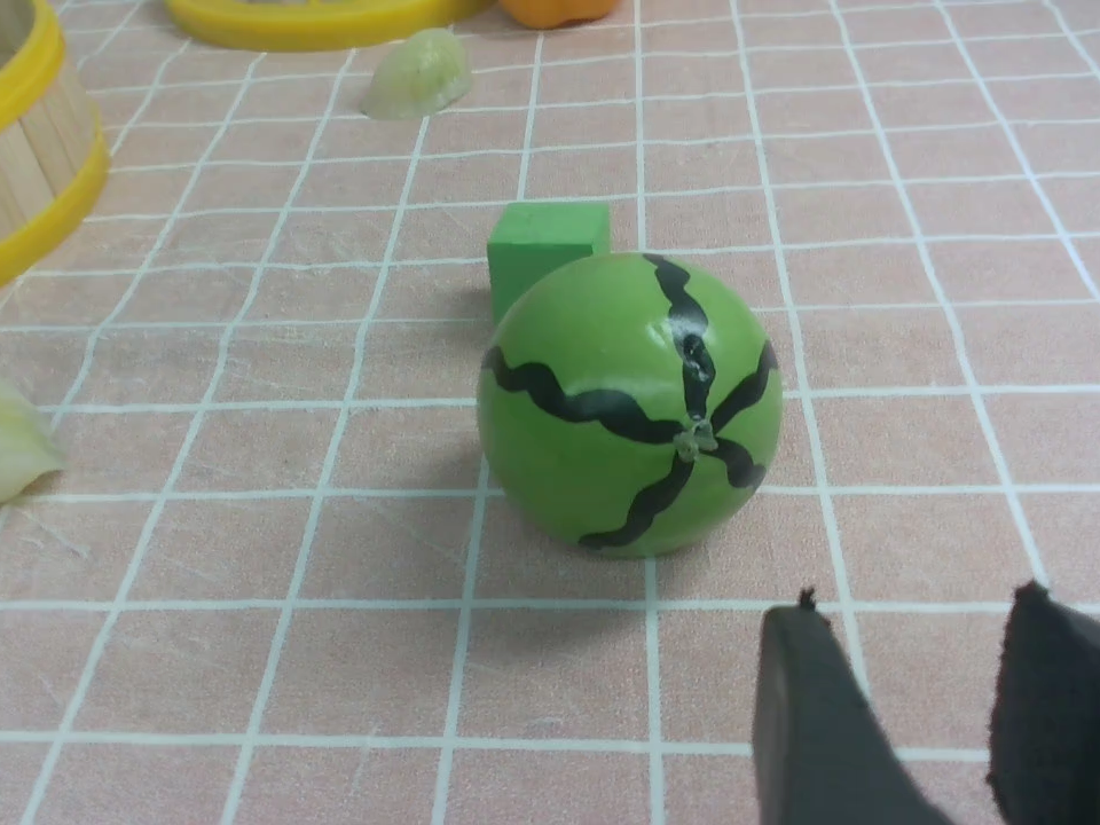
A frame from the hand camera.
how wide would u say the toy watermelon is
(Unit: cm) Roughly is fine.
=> 7cm
